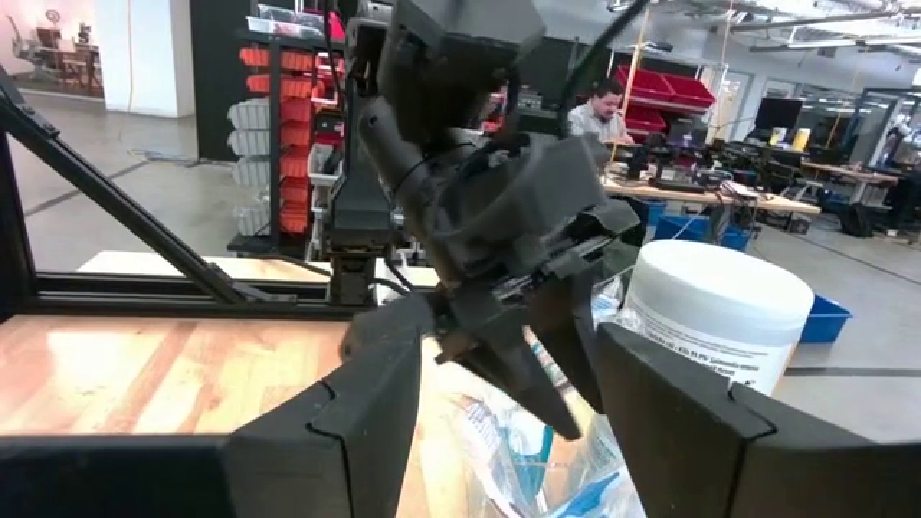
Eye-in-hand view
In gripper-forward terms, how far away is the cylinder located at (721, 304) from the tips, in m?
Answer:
Counting only the direction the gripper points, the cylinder located at (721, 304) is ahead of the jaw tips by 0.143 m.
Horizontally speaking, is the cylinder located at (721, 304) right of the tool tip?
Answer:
Yes.
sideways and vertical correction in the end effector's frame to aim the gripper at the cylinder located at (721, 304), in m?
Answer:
To line the gripper up with the cylinder located at (721, 304) in its own frame, it should move 0.137 m right and 0.060 m down.
